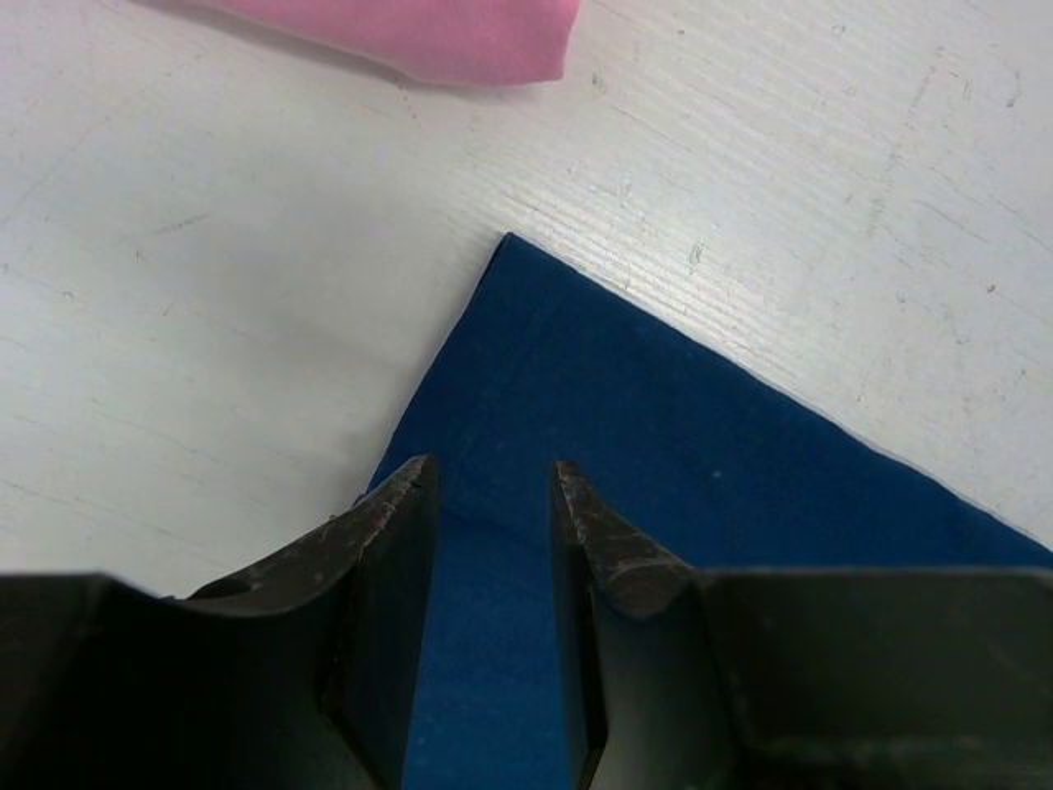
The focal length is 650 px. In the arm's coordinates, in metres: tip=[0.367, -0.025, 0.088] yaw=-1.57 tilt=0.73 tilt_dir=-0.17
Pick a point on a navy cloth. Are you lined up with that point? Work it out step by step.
Navy cloth: at (550, 371)
Spot straight below the gripper: (469, 415)
Gap right in the picture ≈ 0.028 m
Gap up in the picture ≈ 0.015 m
Picture right, in the arm's axes = (cos(yaw), sin(yaw)) = (cos(-1.57), sin(-1.57)) = (0.001, -1.000)
Picture up, in the arm's axes = (-sin(yaw), cos(yaw)) = (1.000, 0.001)
Move = gap right × picture right + gap up × picture up = 0.028 × (0.001, -1.000) + 0.015 × (1.000, 0.001) = (0.015, -0.028) m
Target = tip + move = (0.367, -0.025) + (0.015, -0.028) = (0.382, -0.053) m
Length of the move = √(0.015² + (-0.028)²) = 0.032 m
Lined up (within 0.02 m)? 0.032 ≥ 0.02, so no
